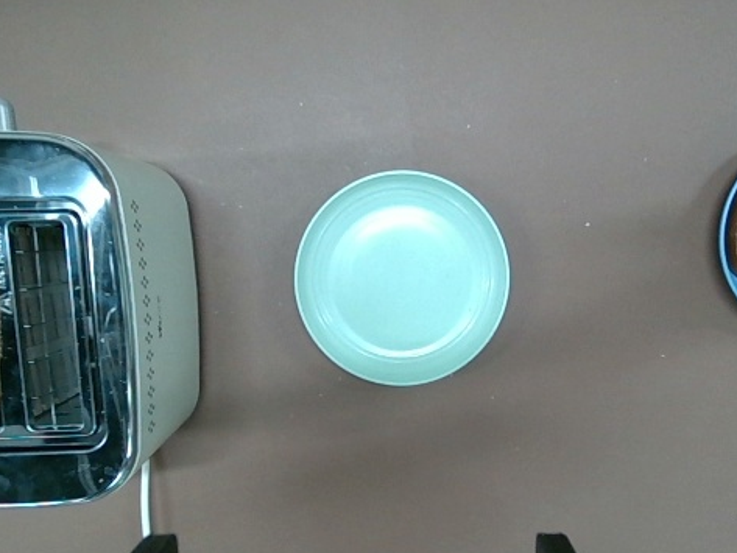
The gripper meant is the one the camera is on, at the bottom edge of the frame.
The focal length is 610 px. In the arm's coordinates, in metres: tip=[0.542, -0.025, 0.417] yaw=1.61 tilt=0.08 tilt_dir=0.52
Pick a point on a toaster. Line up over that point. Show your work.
Toaster: pixel (83, 229)
Where the gripper would land: (369, 313)
Error right in the picture ~ -0.181 m
Error up in the picture ~ 0.085 m
Picture right, in the arm's axes = (cos(yaw), sin(yaw)) = (cos(1.61), sin(1.61)) = (-0.039, 0.999)
Picture up, in the arm's axes = (-sin(yaw), cos(yaw)) = (-0.999, -0.039)
Move = error right * picture right + error up * picture up = -0.181 * (-0.039, 0.999) + 0.085 * (-0.999, -0.039) = (-0.078, -0.184) m
Goal = tip + move = (0.542, -0.025) + (-0.078, -0.184) = (0.464, -0.209) m
Distance to move = sqrt((-0.078)**2 + (-0.184)**2) = 0.200 m
Already lined up (within 0.02 m)? 0.200 >= 0.02, so no
